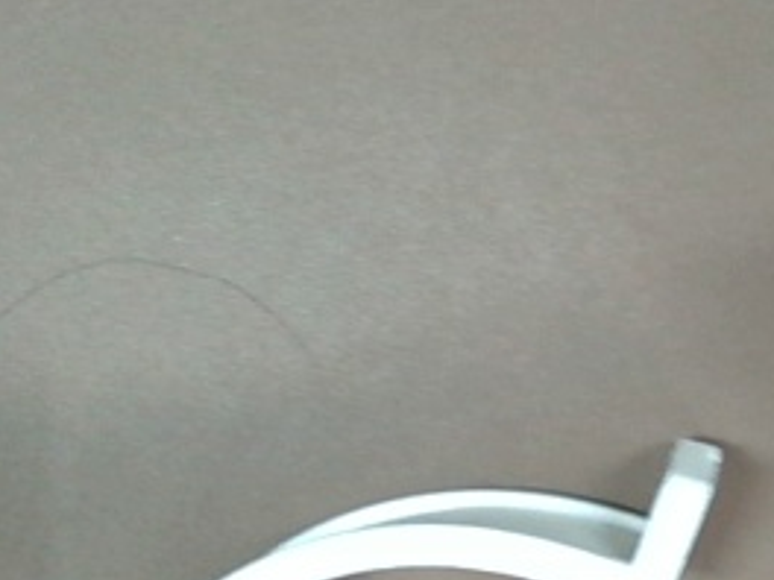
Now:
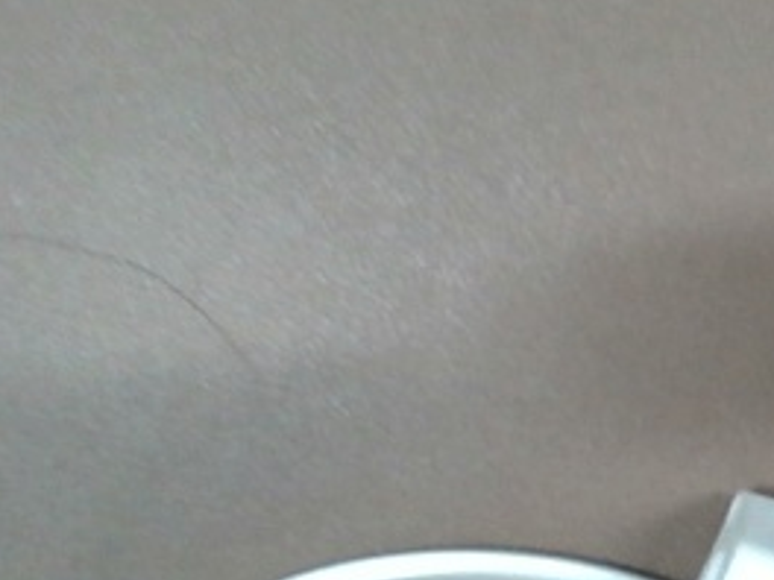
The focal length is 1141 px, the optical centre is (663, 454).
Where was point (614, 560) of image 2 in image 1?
[589, 495]
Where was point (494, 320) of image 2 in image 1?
[493, 314]
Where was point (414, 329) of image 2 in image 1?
[433, 322]
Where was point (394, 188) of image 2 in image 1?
[414, 216]
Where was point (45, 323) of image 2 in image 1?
[153, 325]
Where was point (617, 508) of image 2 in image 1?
[591, 456]
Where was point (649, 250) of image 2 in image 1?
[609, 257]
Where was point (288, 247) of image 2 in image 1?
[336, 262]
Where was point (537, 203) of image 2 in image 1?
[523, 224]
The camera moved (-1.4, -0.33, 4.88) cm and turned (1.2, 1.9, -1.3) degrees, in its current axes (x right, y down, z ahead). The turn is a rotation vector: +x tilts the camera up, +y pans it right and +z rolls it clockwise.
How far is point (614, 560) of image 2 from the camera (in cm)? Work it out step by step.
In image 1: (589, 495)
Lens distortion: small
Without the rotation = (589, 495) rotated by (-1.2, -1.9, 1.3) degrees = (550, 517)
Parallax in x = 550 − 614 = -64 px
Pixels from centre = 550 − 663 = -113 px
Depth = (focal length × move right − pixels from centre × move ahead) / parallax = (1141 × (-1.4) − (-113) × 4.88) / (-64) = (-1597.4 − (-551.44)) / (-64) = -1045.96 / (-64) = 16.3 cm
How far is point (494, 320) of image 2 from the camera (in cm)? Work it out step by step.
In image 1: (493, 314)
Lens distortion: small
Without the rotation = (493, 314) rotated by (-1.2, -1.9, 1.3) degrees = (458, 333)
Parallax in x = 458 − 494 = -36 px
Pixels from centre = 458 − 663 = -205 px
Depth = (focal length × move right − pixels from centre × move ahead) / parallax = (1141 × (-1.4) − (-205) × 4.88) / (-36) = (-1597.4 − (-1000.4)) / (-36) = -597 / (-36) = 16.6 cm
